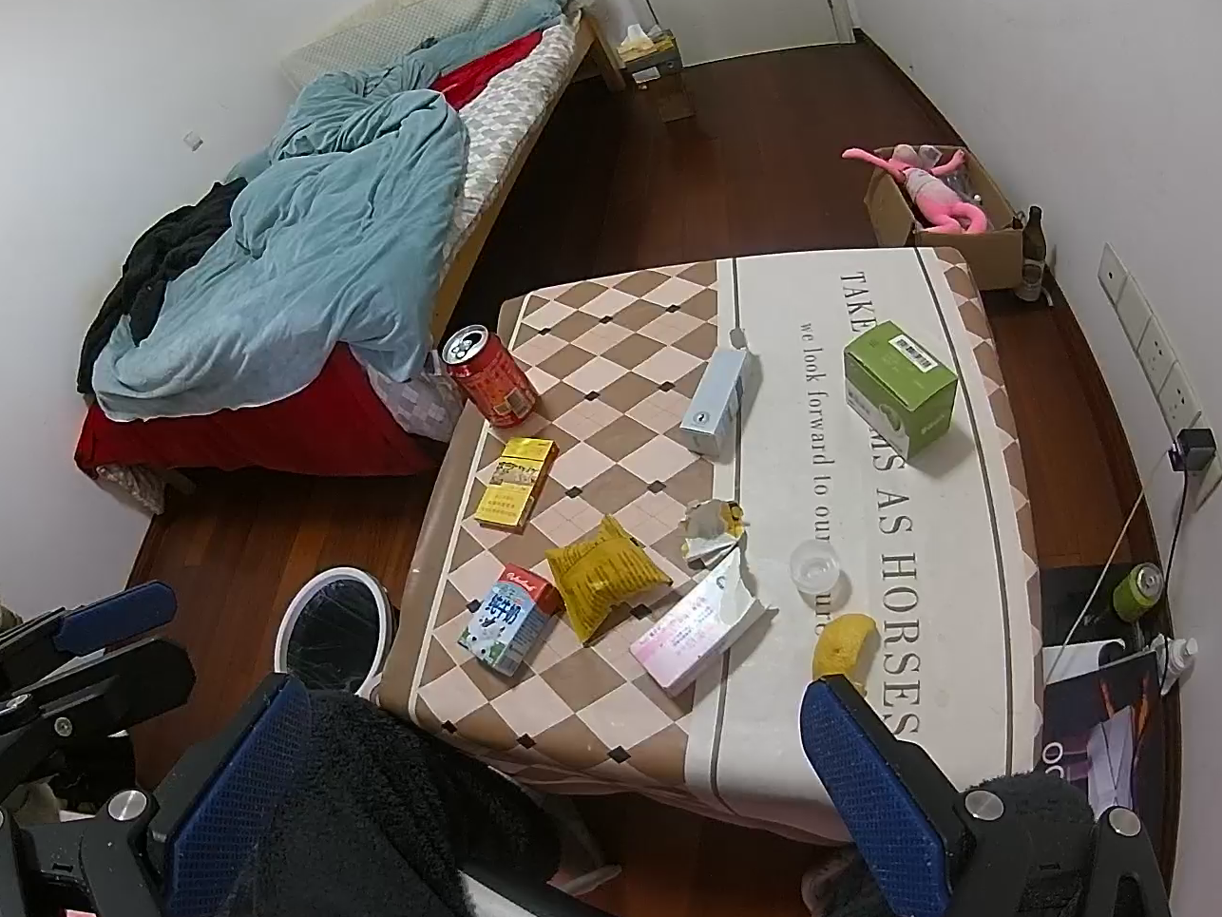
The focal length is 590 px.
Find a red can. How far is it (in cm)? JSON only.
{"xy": [477, 360], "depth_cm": 56.1}
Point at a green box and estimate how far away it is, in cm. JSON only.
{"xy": [900, 386], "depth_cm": 38.8}
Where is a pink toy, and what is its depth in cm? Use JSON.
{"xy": [947, 214], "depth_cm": 85.8}
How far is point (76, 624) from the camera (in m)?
0.169
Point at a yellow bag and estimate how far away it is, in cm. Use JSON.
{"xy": [604, 566], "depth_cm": 45.7}
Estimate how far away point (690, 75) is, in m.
1.959
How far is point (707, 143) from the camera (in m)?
1.589
